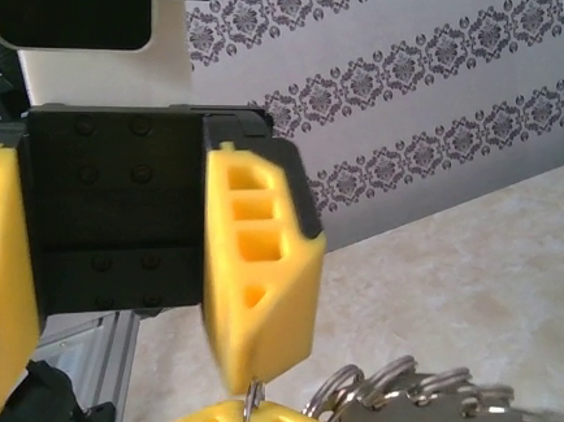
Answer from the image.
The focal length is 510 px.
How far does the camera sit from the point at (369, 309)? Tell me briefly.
The distance from the camera to the point at (369, 309) is 0.616 m.
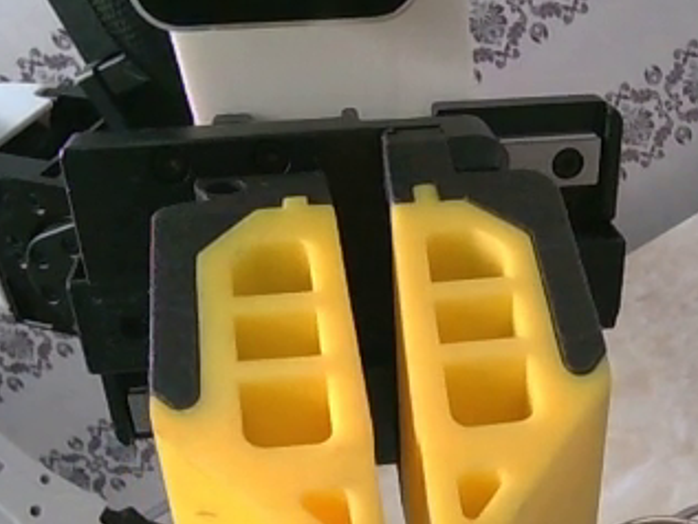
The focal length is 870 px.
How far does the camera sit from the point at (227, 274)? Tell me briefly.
The distance from the camera to the point at (227, 274) is 0.120 m.
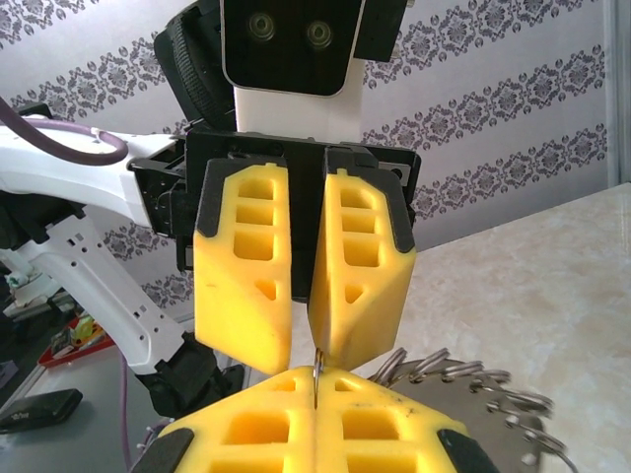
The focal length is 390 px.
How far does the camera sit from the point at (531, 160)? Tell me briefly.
The distance from the camera to the point at (531, 160) is 0.710 m.
